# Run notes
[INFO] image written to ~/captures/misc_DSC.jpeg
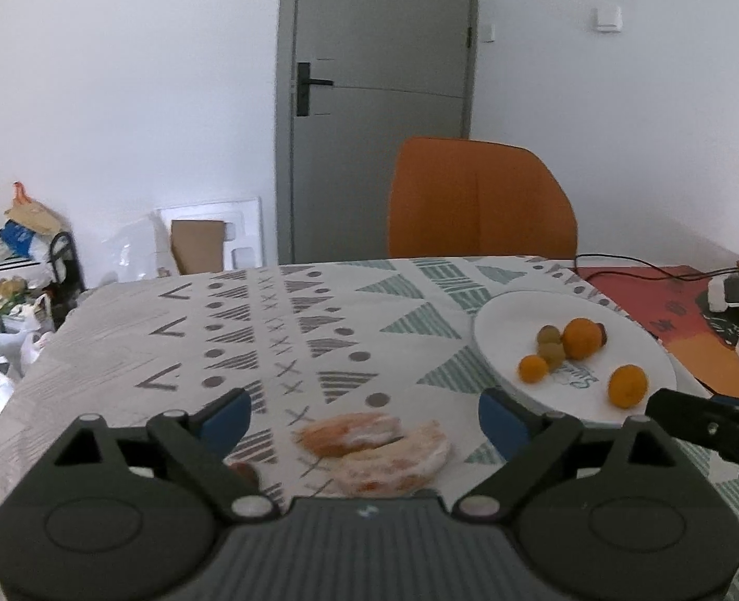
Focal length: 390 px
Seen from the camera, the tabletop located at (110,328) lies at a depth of 14.3 in.
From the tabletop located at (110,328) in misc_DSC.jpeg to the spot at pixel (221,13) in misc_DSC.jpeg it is 59.4 in.
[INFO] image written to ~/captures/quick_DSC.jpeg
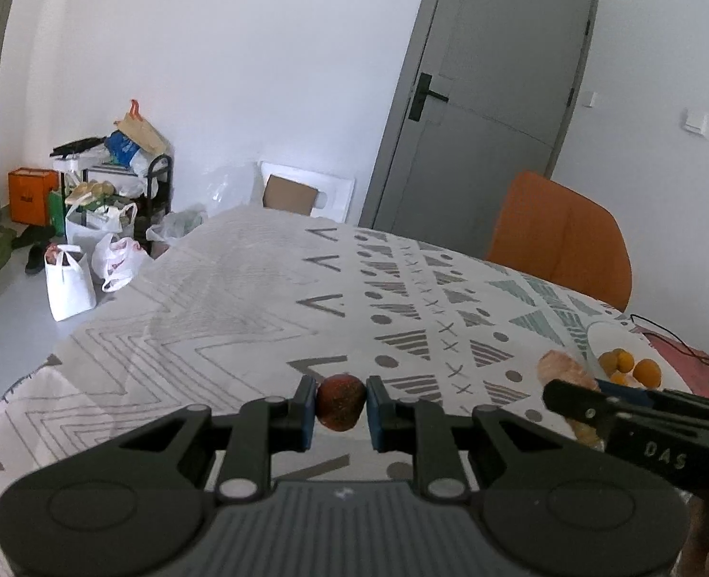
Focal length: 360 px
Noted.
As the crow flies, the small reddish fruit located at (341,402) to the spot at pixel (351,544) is 3.3 in.
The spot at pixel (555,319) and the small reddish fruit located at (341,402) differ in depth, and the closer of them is the small reddish fruit located at (341,402).
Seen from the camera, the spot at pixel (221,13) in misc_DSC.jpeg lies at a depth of 46.9 in.
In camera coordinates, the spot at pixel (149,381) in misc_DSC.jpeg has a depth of 11.7 in.
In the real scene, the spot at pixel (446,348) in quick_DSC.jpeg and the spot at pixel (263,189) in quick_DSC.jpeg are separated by 59.4 in, point to point.
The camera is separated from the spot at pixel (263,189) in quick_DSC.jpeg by 63.8 in.
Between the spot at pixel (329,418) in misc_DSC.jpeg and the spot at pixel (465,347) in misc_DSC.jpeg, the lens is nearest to the spot at pixel (329,418) in misc_DSC.jpeg.
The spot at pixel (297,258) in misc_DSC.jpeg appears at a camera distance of 70.1 in.
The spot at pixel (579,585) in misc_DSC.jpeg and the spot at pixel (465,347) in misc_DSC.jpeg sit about 13.3 in from each other.
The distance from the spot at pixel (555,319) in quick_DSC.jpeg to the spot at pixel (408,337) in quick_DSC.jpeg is 9.9 in.
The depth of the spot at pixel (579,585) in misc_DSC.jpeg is 1.5 in.
